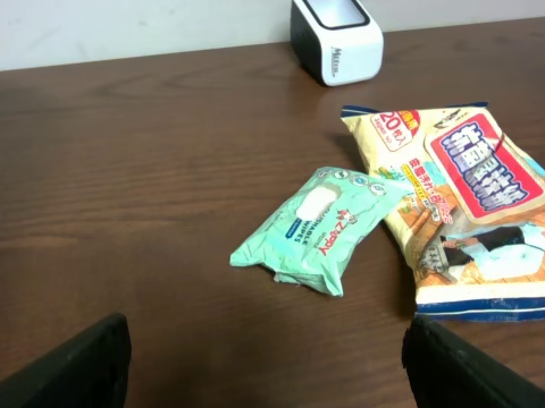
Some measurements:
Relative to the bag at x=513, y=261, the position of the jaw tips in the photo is lower.
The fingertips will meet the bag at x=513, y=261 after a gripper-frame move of 14.2 cm right, 4.8 cm down and 10.2 cm forward.
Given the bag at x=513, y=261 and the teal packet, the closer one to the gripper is the teal packet.
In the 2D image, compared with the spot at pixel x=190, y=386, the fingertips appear higher.
